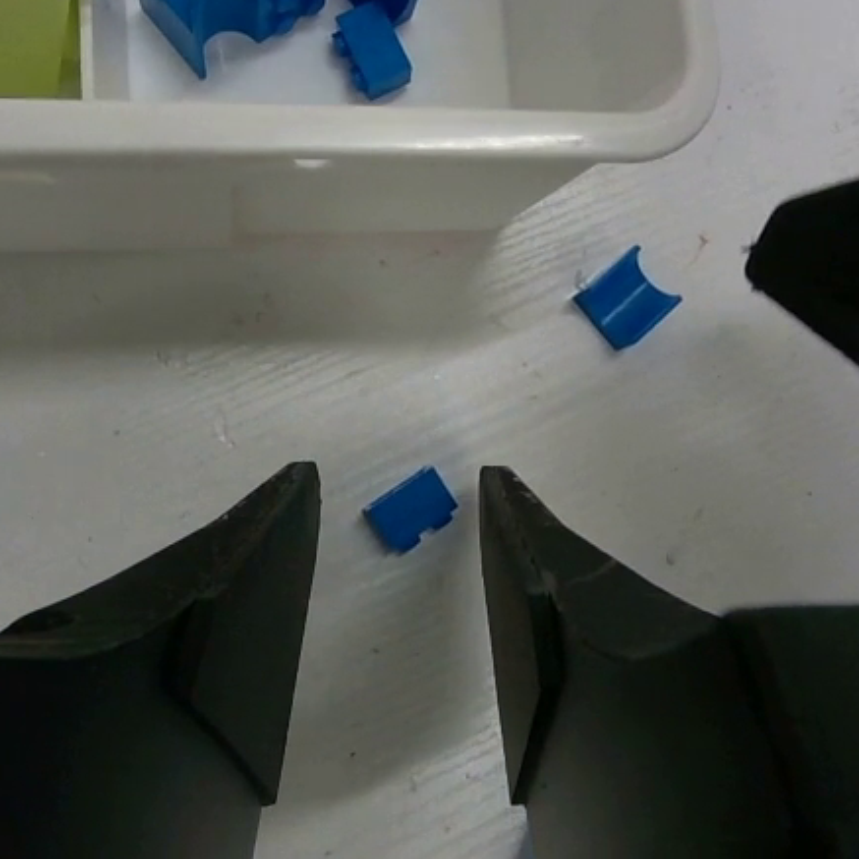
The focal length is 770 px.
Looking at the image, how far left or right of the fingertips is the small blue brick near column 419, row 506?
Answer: 2 mm right.
